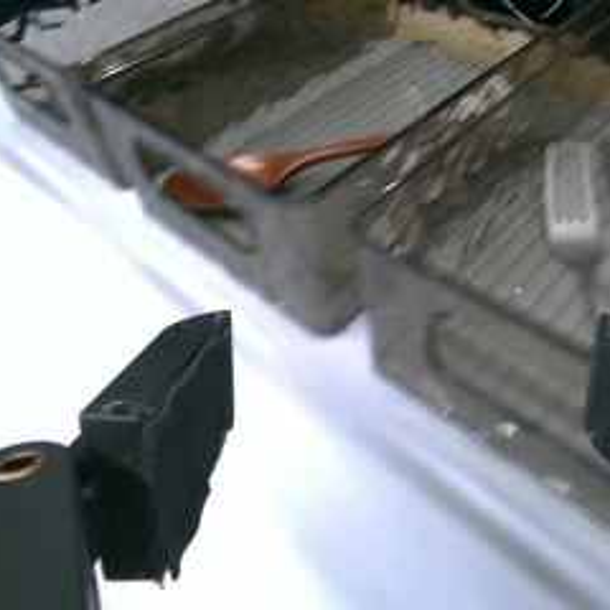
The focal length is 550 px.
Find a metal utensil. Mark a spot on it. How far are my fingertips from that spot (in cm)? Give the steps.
Where the fingertips would meet: pixel (399, 337), depth ≈ 11.2 cm
Metal utensil: pixel (570, 212), depth ≈ 27.6 cm
Ahead = object depth - fingertip depth = 27.6 - 11.2 = 16.4 cm
Right of the fingertips ≈ 9.9 cm
Down from the fingertips ≈ -5.3 cm
Total distance = √(ahead² + right² + down²) = √(16.4² + 9.9² + (-5.3)²) = 19.9 cm
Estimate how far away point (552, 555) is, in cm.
17.7
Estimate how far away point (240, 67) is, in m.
0.34
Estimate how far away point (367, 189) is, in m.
0.20
